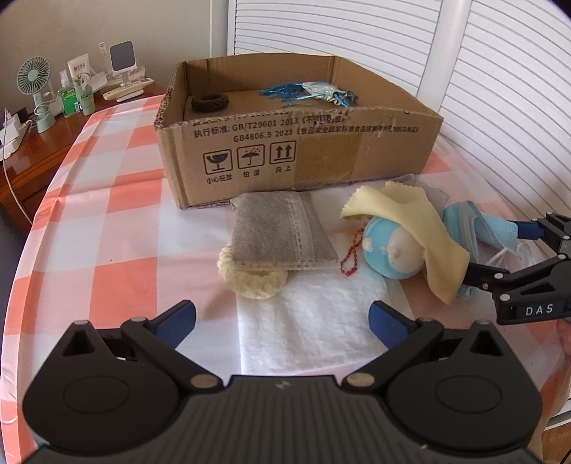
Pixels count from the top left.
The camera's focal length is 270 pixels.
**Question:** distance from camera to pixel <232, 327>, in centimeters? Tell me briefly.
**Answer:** Depth: 15.2 cm.

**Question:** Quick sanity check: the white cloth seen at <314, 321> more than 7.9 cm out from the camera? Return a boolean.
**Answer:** true

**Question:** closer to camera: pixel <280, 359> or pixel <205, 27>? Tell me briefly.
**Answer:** pixel <280, 359>

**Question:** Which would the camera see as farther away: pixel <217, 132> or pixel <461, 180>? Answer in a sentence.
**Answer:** Pixel <461, 180>, it's more distant.

